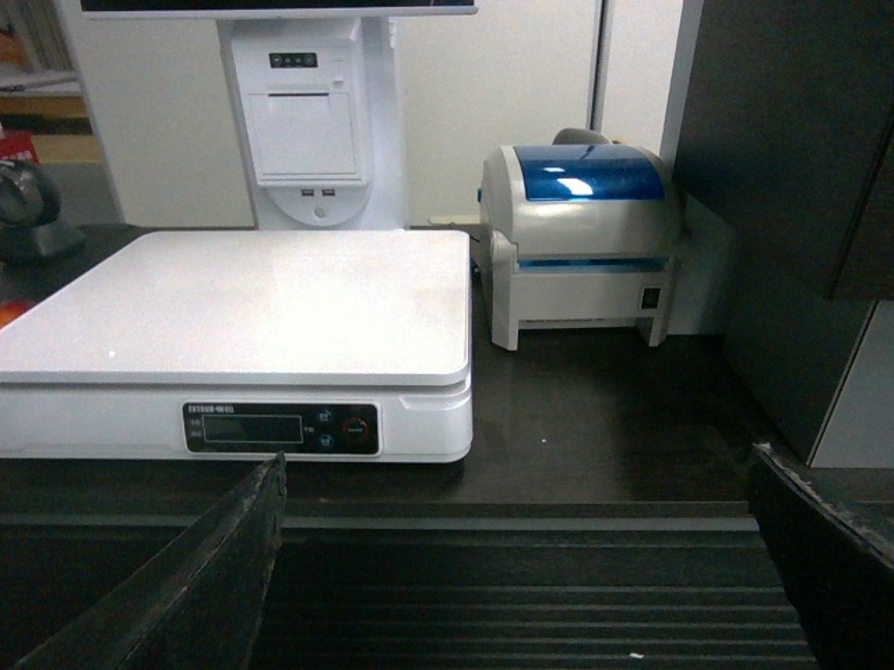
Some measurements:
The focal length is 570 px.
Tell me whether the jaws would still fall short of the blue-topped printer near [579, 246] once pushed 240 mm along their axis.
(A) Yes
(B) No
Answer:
(A)
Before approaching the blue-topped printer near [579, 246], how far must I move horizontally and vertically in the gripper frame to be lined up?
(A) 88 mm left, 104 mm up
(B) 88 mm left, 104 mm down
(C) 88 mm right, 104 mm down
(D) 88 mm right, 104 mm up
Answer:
(C)
